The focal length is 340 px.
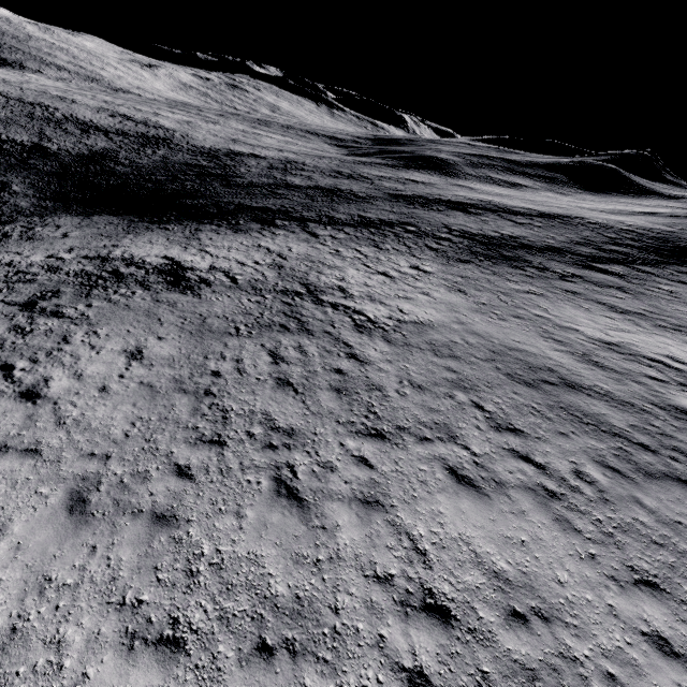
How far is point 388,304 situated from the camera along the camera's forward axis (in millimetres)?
17969

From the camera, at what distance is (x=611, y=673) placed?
5.18m

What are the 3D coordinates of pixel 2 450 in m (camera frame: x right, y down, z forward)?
(-7.93, 2.49, 7.99)

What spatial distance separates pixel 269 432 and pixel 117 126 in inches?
3695

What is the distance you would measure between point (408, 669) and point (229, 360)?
31.9 feet

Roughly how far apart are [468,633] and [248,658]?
3396mm

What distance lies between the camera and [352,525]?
6949 mm

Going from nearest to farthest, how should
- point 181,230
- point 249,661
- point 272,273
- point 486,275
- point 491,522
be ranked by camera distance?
point 249,661, point 491,522, point 272,273, point 486,275, point 181,230

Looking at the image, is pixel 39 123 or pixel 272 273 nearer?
pixel 272 273

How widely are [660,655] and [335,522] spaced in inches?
219

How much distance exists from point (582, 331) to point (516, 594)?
1499 centimetres

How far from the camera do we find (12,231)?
31469 millimetres

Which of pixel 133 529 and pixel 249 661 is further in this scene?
pixel 133 529

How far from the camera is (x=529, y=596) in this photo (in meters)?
6.03

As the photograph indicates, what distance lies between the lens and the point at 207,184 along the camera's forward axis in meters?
47.9

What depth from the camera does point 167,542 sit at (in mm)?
6348

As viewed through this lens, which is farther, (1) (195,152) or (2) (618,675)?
(1) (195,152)

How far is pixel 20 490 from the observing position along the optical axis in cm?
710

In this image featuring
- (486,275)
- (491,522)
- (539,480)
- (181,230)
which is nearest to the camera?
(491,522)

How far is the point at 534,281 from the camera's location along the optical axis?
2331 cm

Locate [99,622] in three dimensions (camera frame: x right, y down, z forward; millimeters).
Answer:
(-3696, 4216, 5199)

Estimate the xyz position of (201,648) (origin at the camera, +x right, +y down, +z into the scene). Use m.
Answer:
(-2.08, 4.46, 5.02)

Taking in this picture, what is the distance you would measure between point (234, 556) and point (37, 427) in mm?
6551
